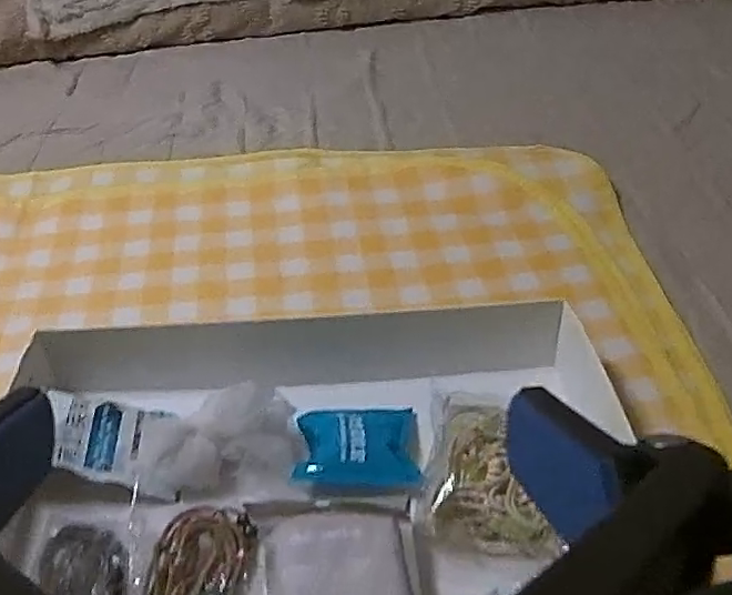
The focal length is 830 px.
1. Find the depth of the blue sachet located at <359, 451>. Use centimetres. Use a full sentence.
The camera is separated from the blue sachet located at <359, 451> by 42 centimetres.
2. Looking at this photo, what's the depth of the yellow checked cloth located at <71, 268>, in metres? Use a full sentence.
From the viewpoint of this photo, the yellow checked cloth located at <71, 268> is 0.58 metres away.
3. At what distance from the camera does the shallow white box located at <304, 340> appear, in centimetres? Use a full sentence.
The range from the camera to the shallow white box located at <304, 340> is 47 centimetres.
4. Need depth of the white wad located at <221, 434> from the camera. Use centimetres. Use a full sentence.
From the viewpoint of this photo, the white wad located at <221, 434> is 42 centimetres away.
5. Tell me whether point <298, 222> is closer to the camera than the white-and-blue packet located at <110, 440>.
No.
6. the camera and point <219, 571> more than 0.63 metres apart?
No.
